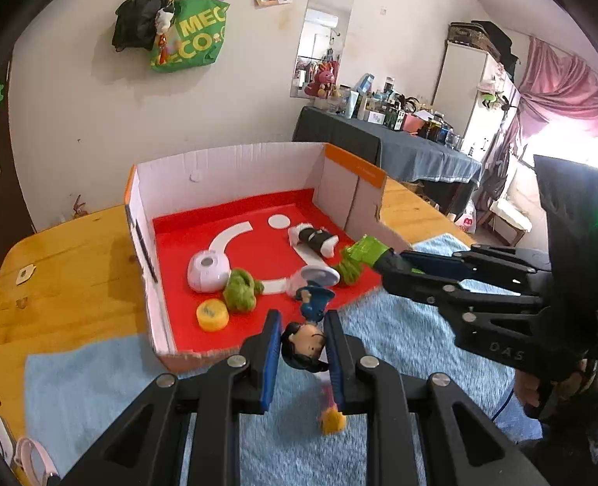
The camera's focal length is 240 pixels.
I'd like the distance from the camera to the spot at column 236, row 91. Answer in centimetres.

107.8 cm.

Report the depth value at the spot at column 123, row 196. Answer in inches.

43.6 in.

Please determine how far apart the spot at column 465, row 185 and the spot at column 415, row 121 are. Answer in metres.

0.618 m.

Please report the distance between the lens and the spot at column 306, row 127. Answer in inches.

51.2 in.

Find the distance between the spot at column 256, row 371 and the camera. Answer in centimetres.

7.3 cm.

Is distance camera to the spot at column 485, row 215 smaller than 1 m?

No.

